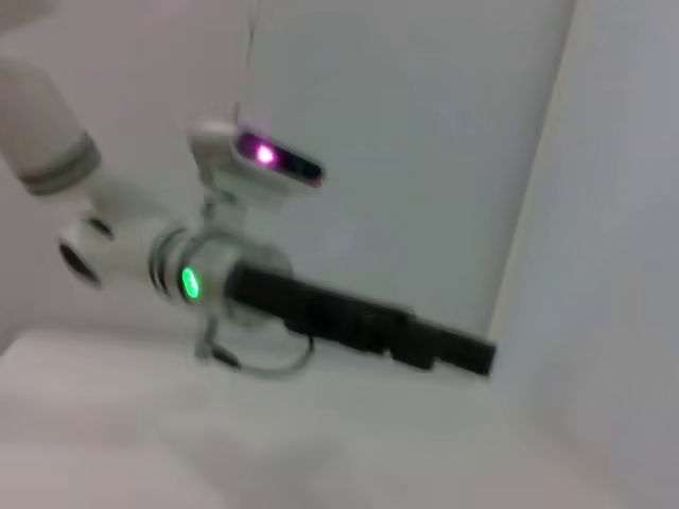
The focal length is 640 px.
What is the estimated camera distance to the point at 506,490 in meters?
0.618

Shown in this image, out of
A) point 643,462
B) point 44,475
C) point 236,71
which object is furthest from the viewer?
point 236,71

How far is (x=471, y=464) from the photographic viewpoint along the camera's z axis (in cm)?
65.4

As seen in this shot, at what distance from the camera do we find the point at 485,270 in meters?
0.833

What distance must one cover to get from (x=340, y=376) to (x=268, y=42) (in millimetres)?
408

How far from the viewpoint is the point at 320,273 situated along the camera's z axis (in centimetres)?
78.0

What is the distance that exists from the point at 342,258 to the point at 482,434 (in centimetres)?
26.1

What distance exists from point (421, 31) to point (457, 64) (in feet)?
0.192

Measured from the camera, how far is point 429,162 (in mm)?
784

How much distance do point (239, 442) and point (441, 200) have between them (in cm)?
38.5

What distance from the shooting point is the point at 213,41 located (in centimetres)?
69.9

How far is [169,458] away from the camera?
1.747 feet

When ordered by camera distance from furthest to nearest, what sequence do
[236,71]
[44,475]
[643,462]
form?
[236,71] > [643,462] > [44,475]

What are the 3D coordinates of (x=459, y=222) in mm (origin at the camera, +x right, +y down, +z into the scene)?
(143, -43, 810)

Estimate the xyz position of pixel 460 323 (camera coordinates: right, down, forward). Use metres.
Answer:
(0.149, 0.088, 0.839)

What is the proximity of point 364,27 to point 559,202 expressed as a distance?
303mm

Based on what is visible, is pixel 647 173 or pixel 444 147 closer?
pixel 647 173

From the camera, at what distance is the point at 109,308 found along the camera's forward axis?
724mm

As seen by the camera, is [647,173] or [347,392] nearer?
[647,173]

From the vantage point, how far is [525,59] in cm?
79.2

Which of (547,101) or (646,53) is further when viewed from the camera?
(547,101)

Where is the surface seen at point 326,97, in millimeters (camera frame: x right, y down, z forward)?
(-24, -183, 739)

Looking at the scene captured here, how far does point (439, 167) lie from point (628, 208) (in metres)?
0.226
